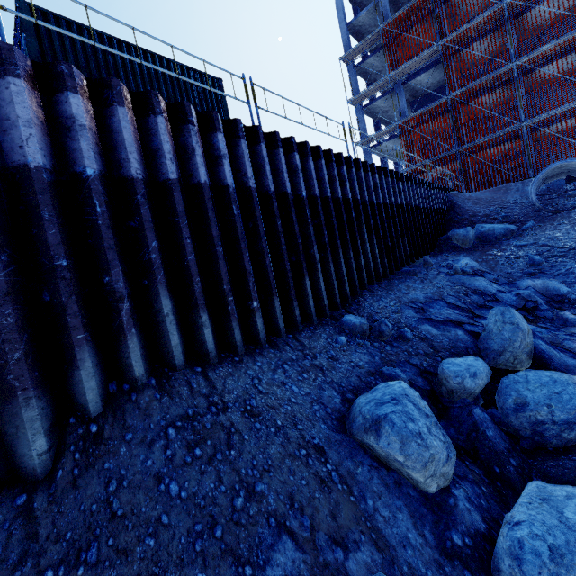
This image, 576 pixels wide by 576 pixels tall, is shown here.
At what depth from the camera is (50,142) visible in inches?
126

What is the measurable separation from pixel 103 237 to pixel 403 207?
1000cm

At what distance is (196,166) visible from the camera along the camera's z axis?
14.4 feet

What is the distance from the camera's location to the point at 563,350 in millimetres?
5590

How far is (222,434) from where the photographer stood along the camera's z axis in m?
3.35

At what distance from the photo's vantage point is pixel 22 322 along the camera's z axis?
2.80m

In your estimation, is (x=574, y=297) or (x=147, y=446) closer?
(x=147, y=446)

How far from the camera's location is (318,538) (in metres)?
2.82

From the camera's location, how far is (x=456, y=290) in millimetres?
8211

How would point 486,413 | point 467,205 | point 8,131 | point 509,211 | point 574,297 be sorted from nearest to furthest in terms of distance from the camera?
point 8,131 < point 486,413 < point 574,297 < point 509,211 < point 467,205

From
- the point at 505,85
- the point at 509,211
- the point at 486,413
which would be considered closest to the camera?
the point at 486,413

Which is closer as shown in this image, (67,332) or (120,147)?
(67,332)

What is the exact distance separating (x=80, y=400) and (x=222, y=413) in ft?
5.01

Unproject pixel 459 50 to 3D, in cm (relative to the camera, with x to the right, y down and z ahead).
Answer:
(1254, -1734, 2106)

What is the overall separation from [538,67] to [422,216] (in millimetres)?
16635

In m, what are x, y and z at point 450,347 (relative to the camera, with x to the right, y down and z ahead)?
(3.28, 1.21, 5.82)

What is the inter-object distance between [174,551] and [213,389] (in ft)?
5.27

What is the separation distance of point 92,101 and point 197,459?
4.41m

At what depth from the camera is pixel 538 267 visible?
30.6 ft

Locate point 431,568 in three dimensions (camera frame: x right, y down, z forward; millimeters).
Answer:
(1419, 2772, 2848)

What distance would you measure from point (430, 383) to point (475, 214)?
1305 centimetres

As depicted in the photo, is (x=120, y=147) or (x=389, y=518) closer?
(x=389, y=518)

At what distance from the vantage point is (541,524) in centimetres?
264
